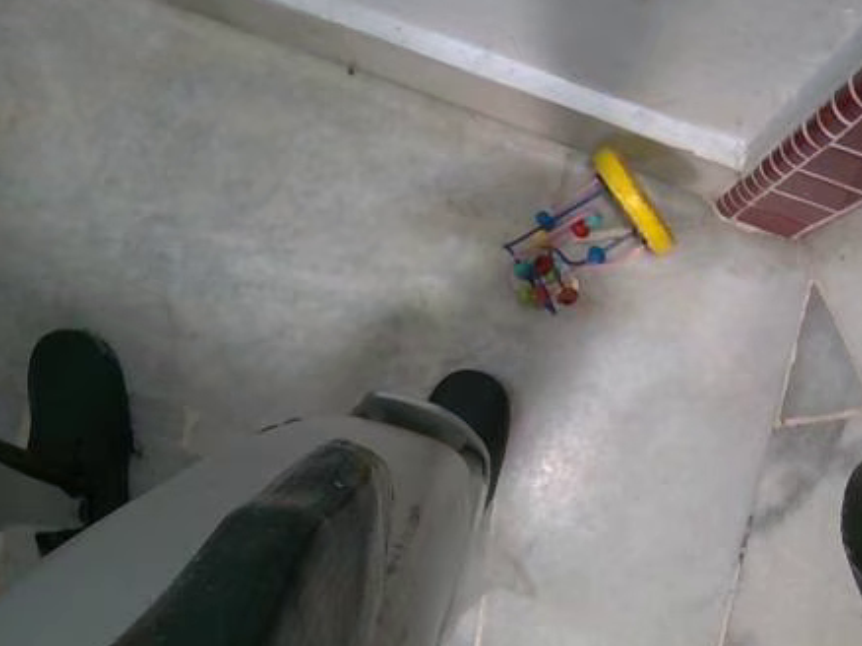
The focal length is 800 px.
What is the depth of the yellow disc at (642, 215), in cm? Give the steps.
Physical size ≈ 8.1 cm
Edge pixels: (599, 152), (667, 251)
Size in pixels = √((667 - 599)² + (251 - 152)²) = 120 px
Depth = focal length · physical size / size in pixels = 800 · 8.1 / 120 = 54.0 cm
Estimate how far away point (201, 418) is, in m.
0.63
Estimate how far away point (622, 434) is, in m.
0.64
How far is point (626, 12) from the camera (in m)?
0.40
